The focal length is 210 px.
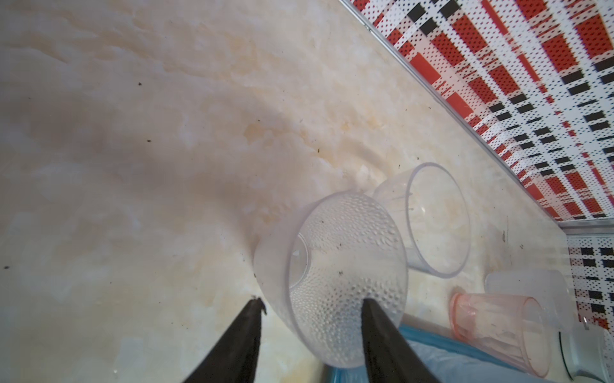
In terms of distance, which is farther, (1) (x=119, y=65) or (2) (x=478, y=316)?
(2) (x=478, y=316)

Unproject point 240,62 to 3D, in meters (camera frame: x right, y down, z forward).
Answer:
(-0.067, -0.115, 0.208)

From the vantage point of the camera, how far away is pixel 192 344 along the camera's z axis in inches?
5.85

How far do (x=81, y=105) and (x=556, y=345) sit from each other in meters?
0.811

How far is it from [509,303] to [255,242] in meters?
0.288

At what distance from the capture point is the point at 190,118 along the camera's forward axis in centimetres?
17.6

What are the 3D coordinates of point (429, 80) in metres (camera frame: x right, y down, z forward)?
(0.235, -0.202, 0.427)

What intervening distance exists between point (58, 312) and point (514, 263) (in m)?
0.625

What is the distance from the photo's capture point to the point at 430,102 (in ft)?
1.226

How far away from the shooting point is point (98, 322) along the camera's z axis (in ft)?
0.421

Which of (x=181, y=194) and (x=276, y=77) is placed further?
(x=276, y=77)

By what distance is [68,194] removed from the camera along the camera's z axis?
13.2 cm

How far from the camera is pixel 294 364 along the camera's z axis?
0.591 ft

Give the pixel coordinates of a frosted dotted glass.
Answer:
(331, 251)

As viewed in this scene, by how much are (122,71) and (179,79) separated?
0.120 ft

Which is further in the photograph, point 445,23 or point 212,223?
point 445,23

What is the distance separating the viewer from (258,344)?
3.71 inches

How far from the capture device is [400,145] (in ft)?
1.019
